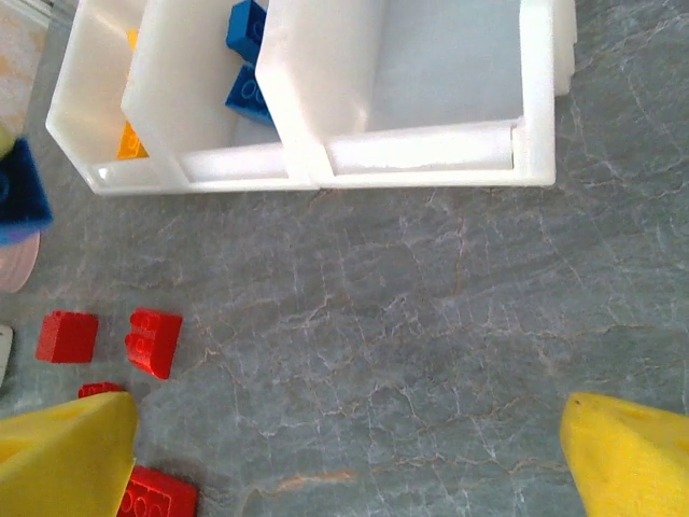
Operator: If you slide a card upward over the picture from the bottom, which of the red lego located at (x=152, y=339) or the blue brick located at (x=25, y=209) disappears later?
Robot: the blue brick
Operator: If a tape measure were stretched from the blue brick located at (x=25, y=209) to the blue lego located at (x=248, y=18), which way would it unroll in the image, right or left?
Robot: right
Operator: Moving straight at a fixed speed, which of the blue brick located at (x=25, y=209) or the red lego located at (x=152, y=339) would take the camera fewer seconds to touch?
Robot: the blue brick
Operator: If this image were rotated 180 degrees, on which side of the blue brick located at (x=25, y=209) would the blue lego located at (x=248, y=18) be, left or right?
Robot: left
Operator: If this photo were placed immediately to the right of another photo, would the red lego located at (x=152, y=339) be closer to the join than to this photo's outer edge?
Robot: yes
